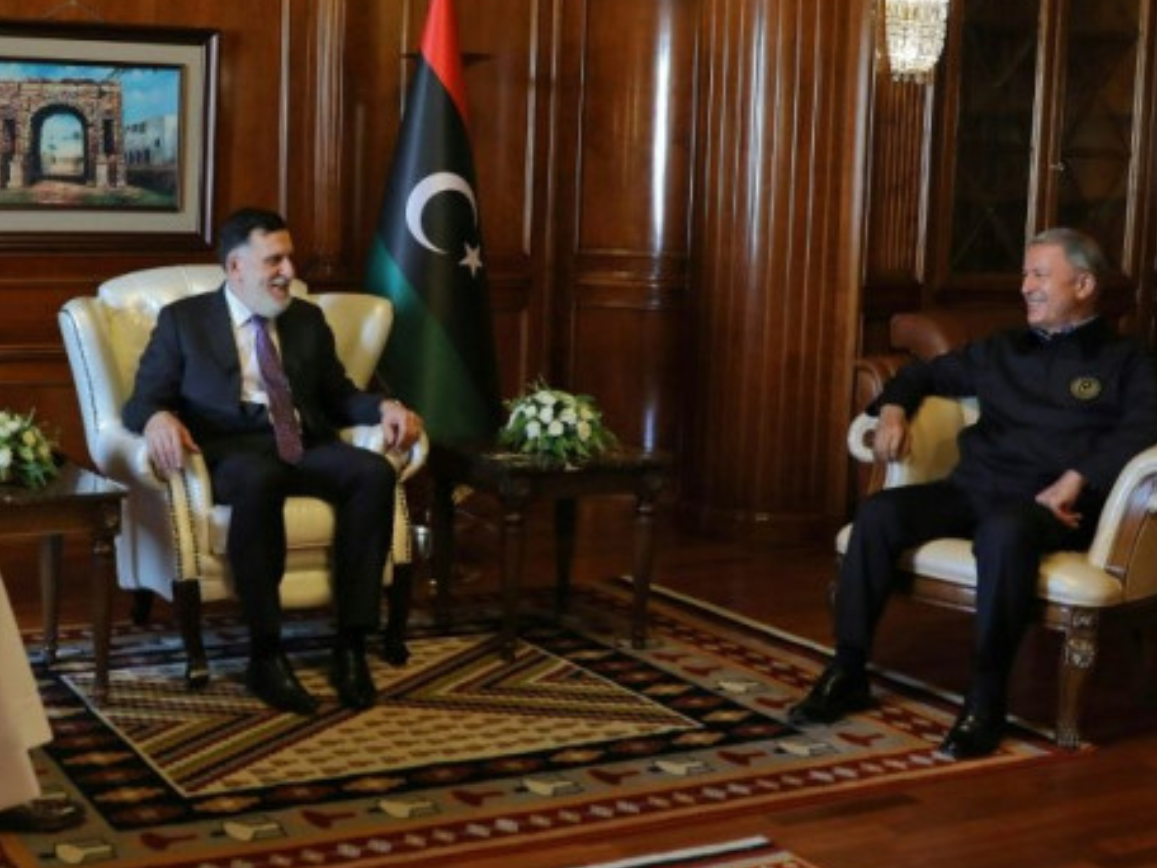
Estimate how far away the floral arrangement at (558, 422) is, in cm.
512.1
